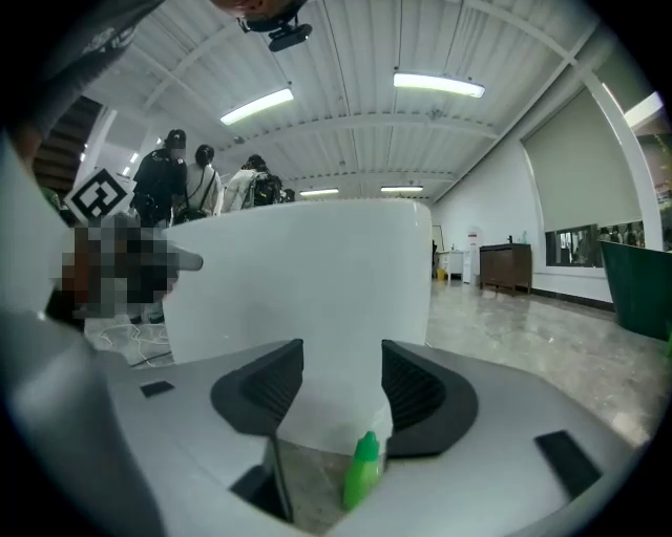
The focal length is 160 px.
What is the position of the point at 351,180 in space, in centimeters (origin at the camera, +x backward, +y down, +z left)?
(-422.3, -242.3, -42.2)

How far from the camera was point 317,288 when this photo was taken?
0.270 meters

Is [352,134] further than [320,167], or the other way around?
[320,167]

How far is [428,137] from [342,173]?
2391mm

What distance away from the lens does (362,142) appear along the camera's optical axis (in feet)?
9.049

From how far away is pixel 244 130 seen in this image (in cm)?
221.6

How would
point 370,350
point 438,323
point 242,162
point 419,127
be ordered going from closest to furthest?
1. point 370,350
2. point 438,323
3. point 419,127
4. point 242,162

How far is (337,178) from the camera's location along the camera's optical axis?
13.974 ft

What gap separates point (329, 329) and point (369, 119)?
10.201 ft

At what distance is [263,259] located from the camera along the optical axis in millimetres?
293

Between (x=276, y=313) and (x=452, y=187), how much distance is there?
5561mm

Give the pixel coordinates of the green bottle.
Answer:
(362, 472)

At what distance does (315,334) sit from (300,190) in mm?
5264

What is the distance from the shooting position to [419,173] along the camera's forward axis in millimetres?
3681

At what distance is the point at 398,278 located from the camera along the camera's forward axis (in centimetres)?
24.3

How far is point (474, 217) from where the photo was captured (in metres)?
3.056

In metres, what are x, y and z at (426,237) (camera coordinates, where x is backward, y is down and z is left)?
(-0.250, -0.048, -0.156)
